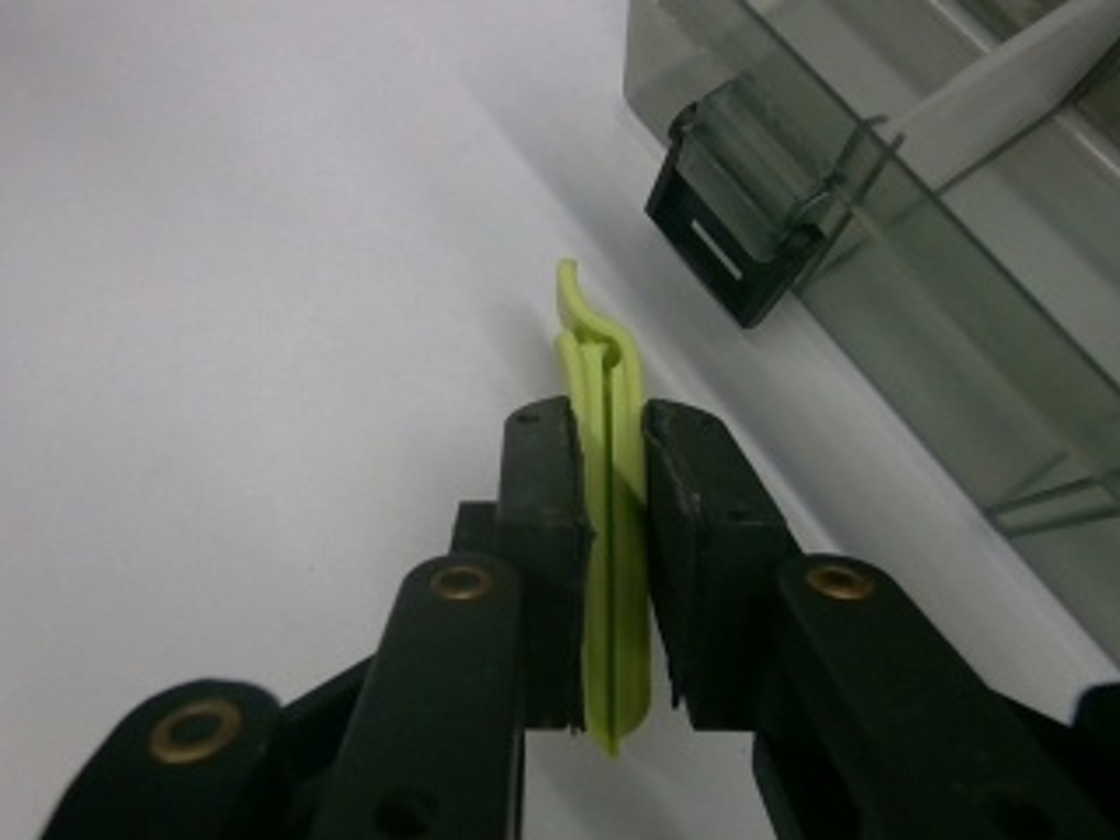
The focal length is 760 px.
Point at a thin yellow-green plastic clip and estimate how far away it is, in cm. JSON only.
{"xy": [593, 344], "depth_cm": 9.1}
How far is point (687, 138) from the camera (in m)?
0.106
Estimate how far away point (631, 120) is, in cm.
13.9
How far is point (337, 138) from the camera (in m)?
0.140
